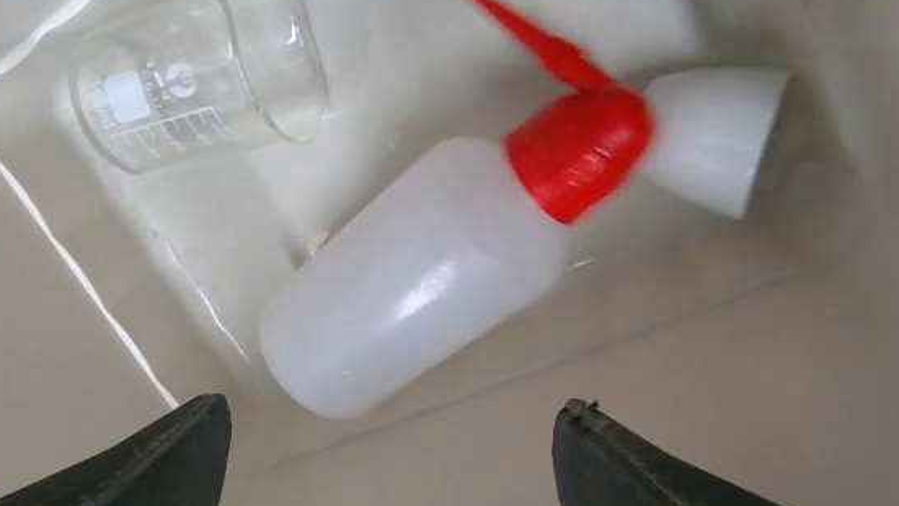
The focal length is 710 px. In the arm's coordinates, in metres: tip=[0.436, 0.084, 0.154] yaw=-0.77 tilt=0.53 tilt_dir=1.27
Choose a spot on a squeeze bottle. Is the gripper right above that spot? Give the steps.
Squeeze bottle: at (439, 263)
Spot straight below the gripper: (456, 280)
Error right in the image ≈ -0.006 m
Error up in the image ≈ 0.006 m
Image right, in the arm's axes = (cos(yaw), sin(yaw)) = (cos(-0.77), sin(-0.77)) = (0.718, -0.696)
Image up, in the arm's axes = (-sin(yaw), cos(yaw)) = (0.696, 0.718)
Move = error right × image right + error up × image up = -0.006 × (0.718, -0.696) + 0.006 × (0.696, 0.718) = (0.000, 0.008) m
New position = tip + move = (0.436, 0.084) + (0.000, 0.008) = (0.436, 0.092) m
Distance to move = √(0.000² + 0.008²) = 0.008 m
Lined up (within 0.02 m)? 0.008 < 0.02, so yes
